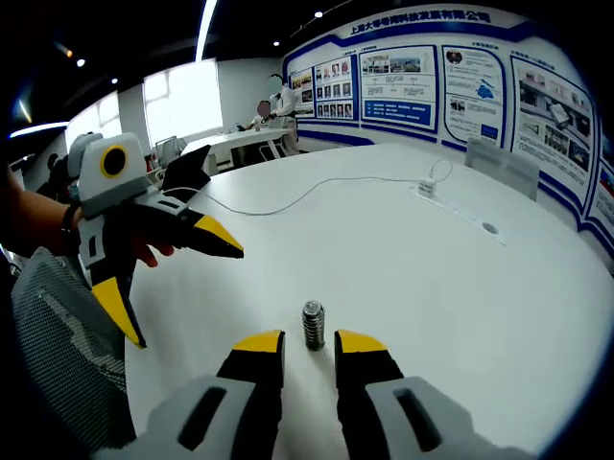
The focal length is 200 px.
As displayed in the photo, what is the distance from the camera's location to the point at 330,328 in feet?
0.562

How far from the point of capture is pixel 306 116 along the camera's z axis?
11.733ft

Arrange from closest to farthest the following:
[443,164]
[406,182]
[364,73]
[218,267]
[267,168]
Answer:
[218,267], [406,182], [267,168], [443,164], [364,73]

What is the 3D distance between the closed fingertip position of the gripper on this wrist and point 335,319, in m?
0.059

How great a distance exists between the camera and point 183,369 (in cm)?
12.8

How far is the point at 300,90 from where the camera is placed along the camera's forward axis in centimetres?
334.4

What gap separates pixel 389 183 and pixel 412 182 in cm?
7.1

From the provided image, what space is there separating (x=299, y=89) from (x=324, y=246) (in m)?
4.334

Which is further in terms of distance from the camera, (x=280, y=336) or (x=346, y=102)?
(x=346, y=102)

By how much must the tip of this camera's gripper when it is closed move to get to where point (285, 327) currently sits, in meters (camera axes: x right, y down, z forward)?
(-0.028, 0.022, 0.049)

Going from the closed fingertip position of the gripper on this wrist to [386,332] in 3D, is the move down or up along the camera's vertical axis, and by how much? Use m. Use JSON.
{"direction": "down", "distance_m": 0.026}

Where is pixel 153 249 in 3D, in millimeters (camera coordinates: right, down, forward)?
(-280, 23, 282)

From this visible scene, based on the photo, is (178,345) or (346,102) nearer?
(178,345)

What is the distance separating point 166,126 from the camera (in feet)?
9.561

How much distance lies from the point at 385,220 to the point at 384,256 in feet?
0.300

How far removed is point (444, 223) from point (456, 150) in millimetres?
1982

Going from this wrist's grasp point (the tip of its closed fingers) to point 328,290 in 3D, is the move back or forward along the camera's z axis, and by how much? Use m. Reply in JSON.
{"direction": "forward", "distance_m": 0.083}

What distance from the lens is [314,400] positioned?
116 millimetres

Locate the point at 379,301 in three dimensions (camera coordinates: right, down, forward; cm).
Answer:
(7.0, 6.6, 19.1)

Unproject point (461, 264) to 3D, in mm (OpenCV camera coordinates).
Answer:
(207, 38, 219)

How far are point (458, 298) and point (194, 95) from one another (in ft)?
15.803

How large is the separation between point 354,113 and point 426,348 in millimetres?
3140

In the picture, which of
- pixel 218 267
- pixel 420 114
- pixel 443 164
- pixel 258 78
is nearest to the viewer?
pixel 218 267

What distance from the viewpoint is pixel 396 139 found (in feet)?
7.134

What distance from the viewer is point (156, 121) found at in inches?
107.63

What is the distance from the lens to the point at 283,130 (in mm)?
1958

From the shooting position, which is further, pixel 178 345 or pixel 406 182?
pixel 406 182
